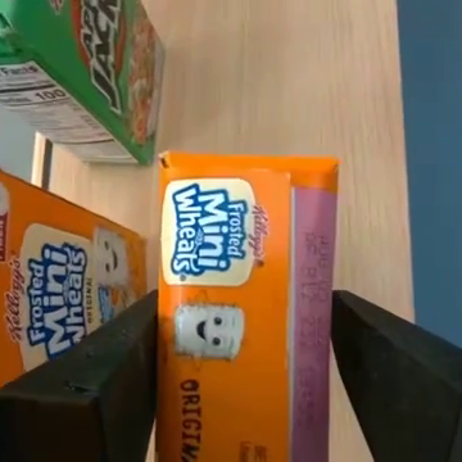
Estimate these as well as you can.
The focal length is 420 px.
Operator: Which lateral direction in the image, right or left, should the green cereal box seen at x=59, y=57 be shifted to align with the gripper?
[a] left
[b] right
Robot: b
Operator: which way vertically in the image should the gripper go to move toward the green cereal box seen at x=59, y=57, down or up?
[a] down
[b] up
Robot: b
